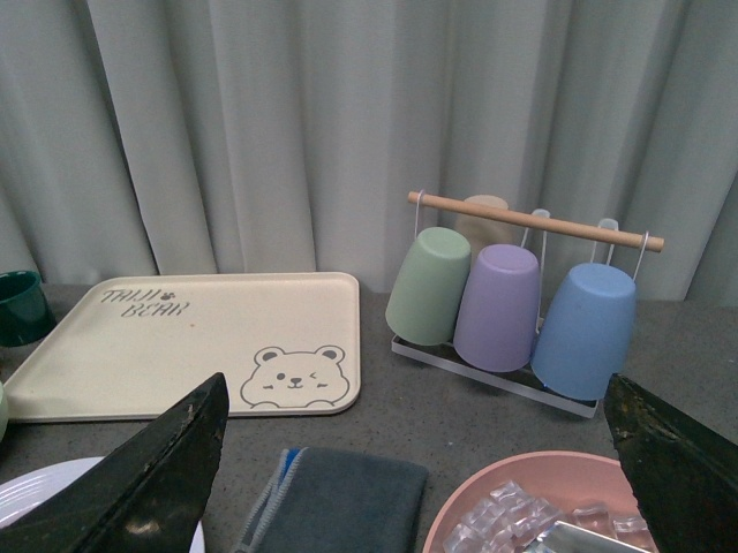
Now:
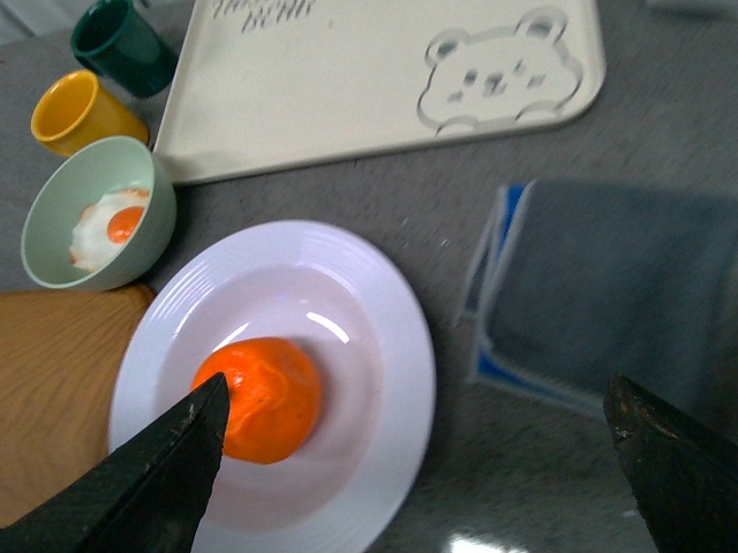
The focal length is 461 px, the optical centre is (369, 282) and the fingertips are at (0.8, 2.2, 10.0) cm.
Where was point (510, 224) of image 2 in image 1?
[285, 475]
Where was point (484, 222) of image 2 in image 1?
[270, 476]
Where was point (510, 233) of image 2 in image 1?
[284, 482]
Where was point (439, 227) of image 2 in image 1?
[237, 477]
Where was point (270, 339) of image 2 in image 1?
out of view
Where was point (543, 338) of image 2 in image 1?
out of view
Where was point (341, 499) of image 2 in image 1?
out of view
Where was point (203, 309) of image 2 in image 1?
out of view
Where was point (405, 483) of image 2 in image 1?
out of view
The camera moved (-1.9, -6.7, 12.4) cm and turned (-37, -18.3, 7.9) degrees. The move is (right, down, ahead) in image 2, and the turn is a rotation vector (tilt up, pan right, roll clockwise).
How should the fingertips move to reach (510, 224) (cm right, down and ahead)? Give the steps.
In image 1: (285, 475)
Lens distortion: small
Without the rotation = (285, 475) rotated by (37, 18.3, -7.9) degrees = (444, 162)
Disparity in x = 444 - 510 = -66 px
Pixels from centre = 444 - 369 = 75 px
Depth = (focal length * move right - pixels from centre * move ahead) / disparity = (461 * (-1.9) - 75 * 12.4) / (-66) = (-875.9 - 930) / (-66) = -1805.9 / (-66) = 27.4 cm
Right of the camera = (x - centre x) * depth / focal length = (510 - 369) * 27.4 / 461 = 8.4 cm
Down from the camera = (y - centre y) * depth / focal length = (224 - 282) * 27.4 / 461 = -3.4 cm
Offset = (right, down, depth) - fingertips = (8.4, -3.4, 27.4) - (0.8, 2.2, 10.0) = (7.6, -5.6, 17.4) cm
Between the fingers? no
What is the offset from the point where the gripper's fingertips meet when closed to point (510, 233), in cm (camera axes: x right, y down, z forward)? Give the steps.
In image 1: (284, 482)
Lens distortion: small
Without the rotation = (284, 482) rotated by (37, 18.3, -7.9) degrees = (444, 168)
Disparity in x = 444 - 510 = -66 px
Pixels from centre = 444 - 369 = 75 px
Depth = (focal length * move right - pixels from centre * move ahead) / disparity = (461 * (-1.9) - 75 * 12.4) / (-66) = (-875.9 - 930) / (-66) = -1805.9 / (-66) = 27.4 cm
Right of the camera = (x - centre x) * depth / focal length = (510 - 369) * 27.4 / 461 = 8.4 cm
Down from the camera = (y - centre y) * depth / focal length = (233 - 282) * 27.4 / 461 = -2.9 cm
Offset = (right, down, depth) - fingertips = (8.4, -2.9, 27.4) - (0.8, 2.2, 10.0) = (7.6, -5.1, 17.4) cm
Between the fingers? no
